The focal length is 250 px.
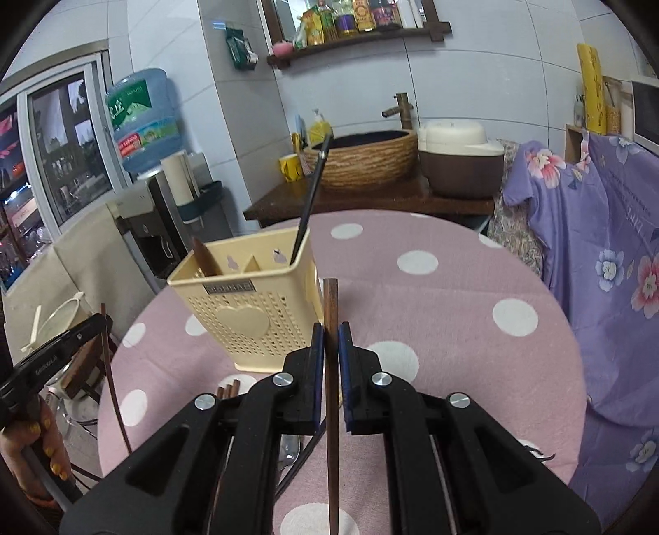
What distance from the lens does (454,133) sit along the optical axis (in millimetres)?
469

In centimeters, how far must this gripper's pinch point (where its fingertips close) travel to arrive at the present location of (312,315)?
10.6

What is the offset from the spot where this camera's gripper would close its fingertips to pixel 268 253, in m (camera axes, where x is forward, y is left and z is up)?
(0.135, 0.067, 0.050)

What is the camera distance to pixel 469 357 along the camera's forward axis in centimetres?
24.8

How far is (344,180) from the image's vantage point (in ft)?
2.335

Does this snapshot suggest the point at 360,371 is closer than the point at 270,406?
No

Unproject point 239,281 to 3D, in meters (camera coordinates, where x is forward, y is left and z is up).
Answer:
(0.200, 0.076, -0.012)

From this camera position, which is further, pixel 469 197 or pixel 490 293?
pixel 469 197

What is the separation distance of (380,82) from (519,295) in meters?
0.949

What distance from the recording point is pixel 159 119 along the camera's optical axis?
2.032ft

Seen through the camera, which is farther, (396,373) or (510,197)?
(510,197)

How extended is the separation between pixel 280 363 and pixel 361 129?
3.303ft

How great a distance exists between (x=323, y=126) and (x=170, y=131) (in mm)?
622

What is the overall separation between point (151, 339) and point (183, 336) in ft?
0.288

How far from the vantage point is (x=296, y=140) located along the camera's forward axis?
1025 mm

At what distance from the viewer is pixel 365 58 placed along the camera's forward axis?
76.5 centimetres

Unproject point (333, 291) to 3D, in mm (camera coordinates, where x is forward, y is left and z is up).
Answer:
(118, -1, -12)

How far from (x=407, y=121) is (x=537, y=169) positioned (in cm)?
53.4

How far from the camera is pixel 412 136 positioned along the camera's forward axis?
0.660 m

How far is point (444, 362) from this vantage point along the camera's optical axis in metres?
0.254

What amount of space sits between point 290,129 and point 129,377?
114.4cm

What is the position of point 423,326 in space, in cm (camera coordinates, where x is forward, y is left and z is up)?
(30.3, -11.9, -7.8)

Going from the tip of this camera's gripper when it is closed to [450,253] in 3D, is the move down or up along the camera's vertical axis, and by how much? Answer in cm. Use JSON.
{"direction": "up", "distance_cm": 5.9}

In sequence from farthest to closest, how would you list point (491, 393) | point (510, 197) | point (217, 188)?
point (217, 188)
point (510, 197)
point (491, 393)

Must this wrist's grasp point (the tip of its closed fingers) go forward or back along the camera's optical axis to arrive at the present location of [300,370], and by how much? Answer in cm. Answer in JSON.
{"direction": "back", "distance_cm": 4.6}

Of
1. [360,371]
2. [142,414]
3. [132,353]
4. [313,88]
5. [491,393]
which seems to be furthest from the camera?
[313,88]

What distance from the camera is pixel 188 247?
0.816 m
